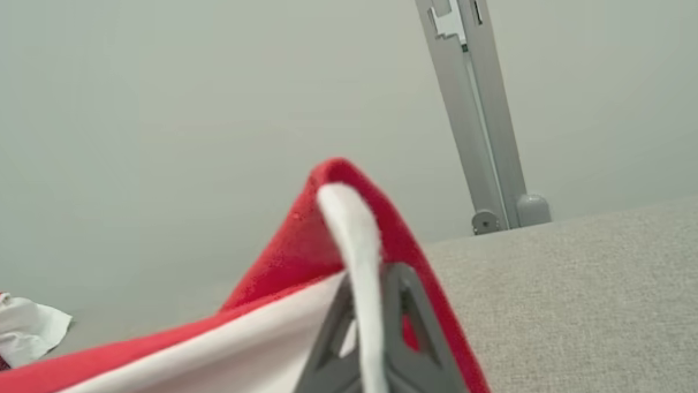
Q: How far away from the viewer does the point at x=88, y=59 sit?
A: The point at x=88, y=59 sits about 74.6 cm away.
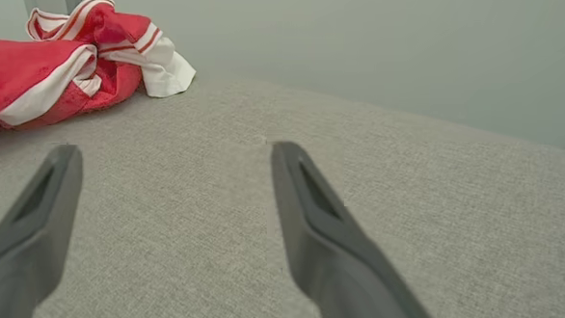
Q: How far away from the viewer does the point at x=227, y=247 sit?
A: The point at x=227, y=247 sits about 27.7 cm away.
